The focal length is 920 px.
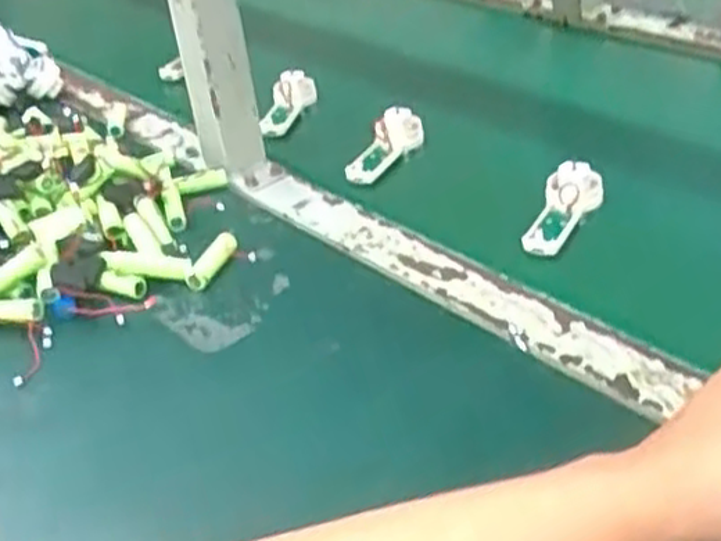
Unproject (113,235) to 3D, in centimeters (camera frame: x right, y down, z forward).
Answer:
(-17.1, -2.4, 63.8)

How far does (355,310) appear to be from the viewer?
568mm

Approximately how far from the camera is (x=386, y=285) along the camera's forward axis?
59.5cm

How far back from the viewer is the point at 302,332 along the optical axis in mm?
563

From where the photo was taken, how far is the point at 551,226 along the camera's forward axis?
62.1cm

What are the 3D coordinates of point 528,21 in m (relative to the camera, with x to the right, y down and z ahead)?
(0.190, -0.281, 1.036)

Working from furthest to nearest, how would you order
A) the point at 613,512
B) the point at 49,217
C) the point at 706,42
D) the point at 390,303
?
1. the point at 706,42
2. the point at 49,217
3. the point at 390,303
4. the point at 613,512

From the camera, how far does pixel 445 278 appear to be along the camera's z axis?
1.941 ft

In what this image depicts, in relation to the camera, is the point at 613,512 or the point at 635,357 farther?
the point at 635,357

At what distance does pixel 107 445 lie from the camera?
1.676 ft

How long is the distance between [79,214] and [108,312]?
10.1 centimetres

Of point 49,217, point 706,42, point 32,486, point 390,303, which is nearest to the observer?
point 32,486

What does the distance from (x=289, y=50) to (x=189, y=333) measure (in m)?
0.57

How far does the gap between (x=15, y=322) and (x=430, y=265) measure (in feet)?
0.88

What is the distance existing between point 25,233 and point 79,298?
0.234ft

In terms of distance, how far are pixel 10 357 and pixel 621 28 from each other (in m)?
0.71

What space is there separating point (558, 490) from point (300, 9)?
3.241ft

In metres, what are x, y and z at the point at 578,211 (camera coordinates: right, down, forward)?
(0.153, -0.041, 0.644)

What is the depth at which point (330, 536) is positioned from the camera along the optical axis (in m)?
0.36

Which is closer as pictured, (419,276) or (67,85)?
(419,276)

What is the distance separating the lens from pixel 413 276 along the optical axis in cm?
59.7

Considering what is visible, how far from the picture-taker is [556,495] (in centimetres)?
36.8

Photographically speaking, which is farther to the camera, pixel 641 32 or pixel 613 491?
pixel 641 32
